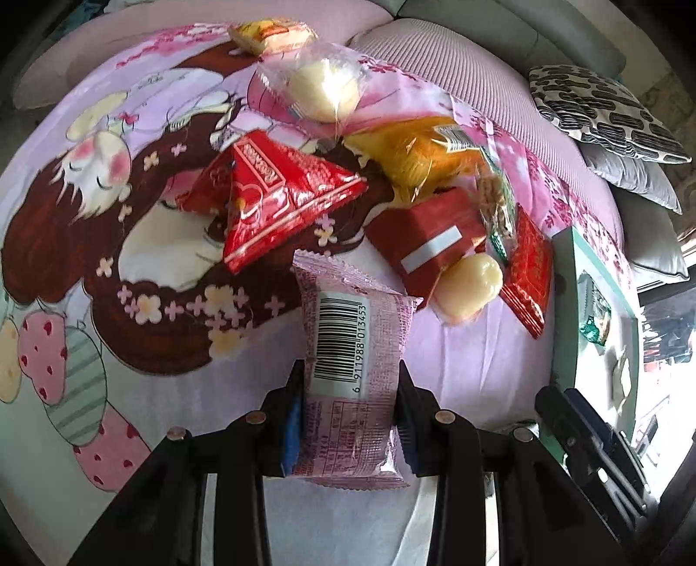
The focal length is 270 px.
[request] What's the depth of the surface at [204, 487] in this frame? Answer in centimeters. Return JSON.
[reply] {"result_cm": 5.9}
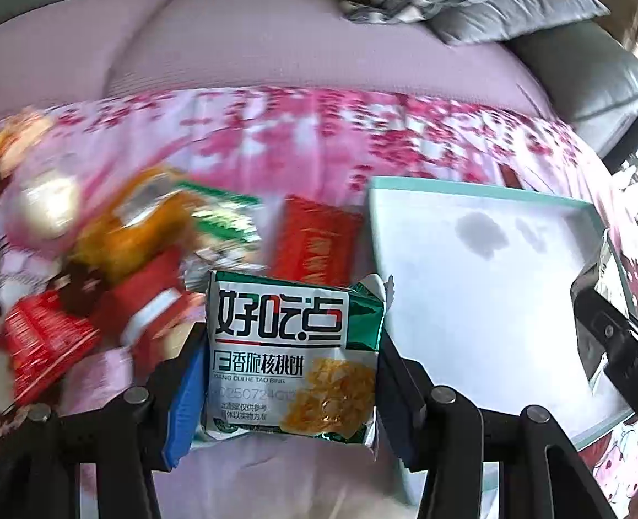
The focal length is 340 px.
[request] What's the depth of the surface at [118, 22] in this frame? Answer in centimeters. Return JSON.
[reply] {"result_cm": 44.7}
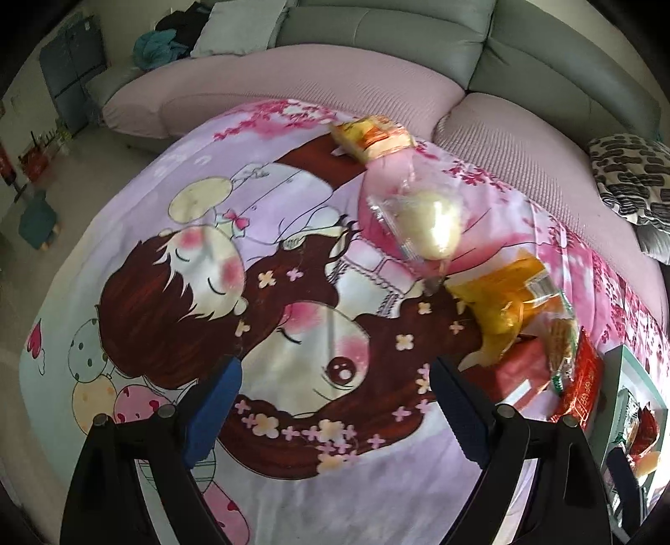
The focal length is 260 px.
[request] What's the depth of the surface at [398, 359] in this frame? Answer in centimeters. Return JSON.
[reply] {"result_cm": 16.5}
